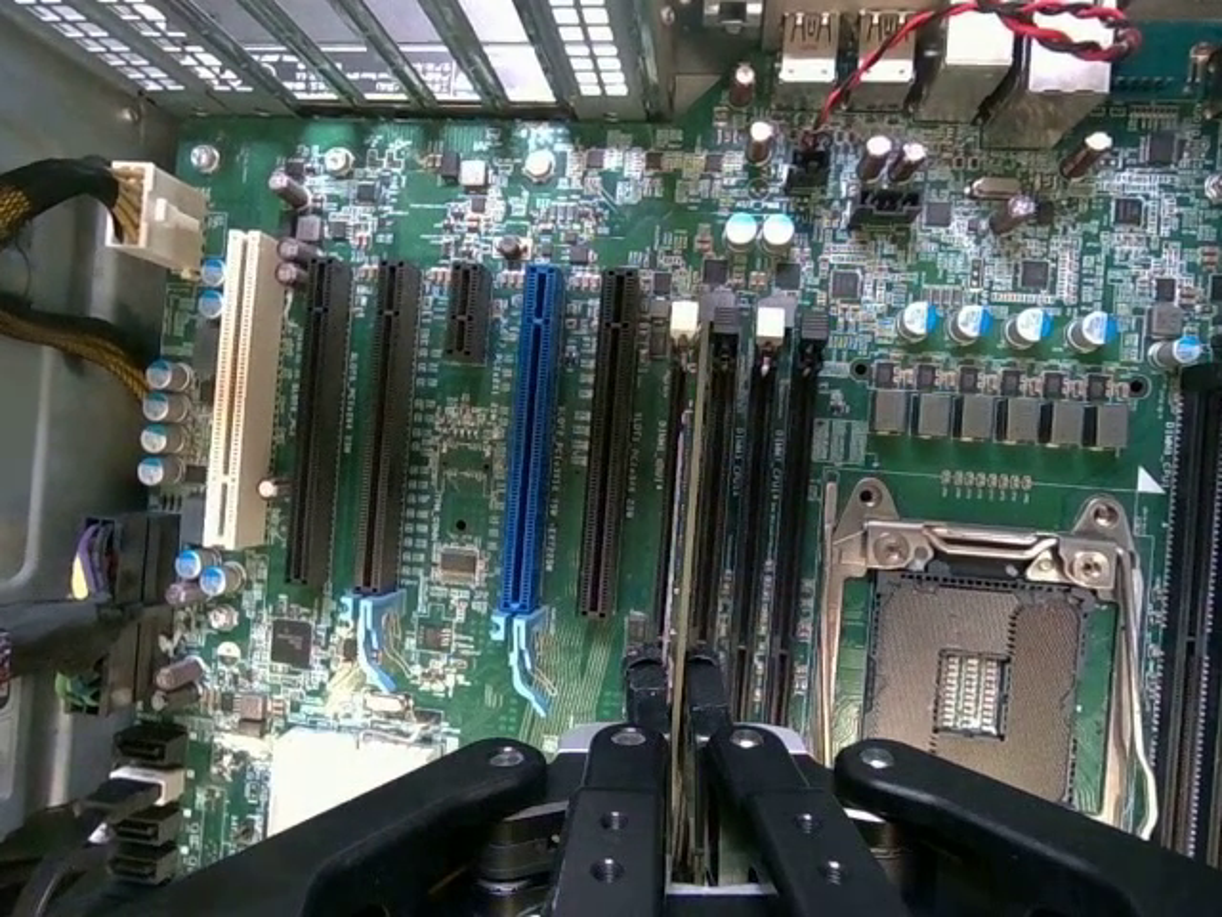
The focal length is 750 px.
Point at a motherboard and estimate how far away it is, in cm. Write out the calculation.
Pixel: (562, 400)
Edges: (158, 489), (1178, 452)
Span in pixels = sqrt((1178 - 158)^2 + (489 - 452)^2) = 1021 px
Actual span ≈ 27.3 cm
Distance = focal length * actual span / span in pixels = 750 * 27.3 / 1021 = 20.1 cm
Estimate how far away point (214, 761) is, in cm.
21.5
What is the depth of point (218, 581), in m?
0.207
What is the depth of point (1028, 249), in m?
0.187
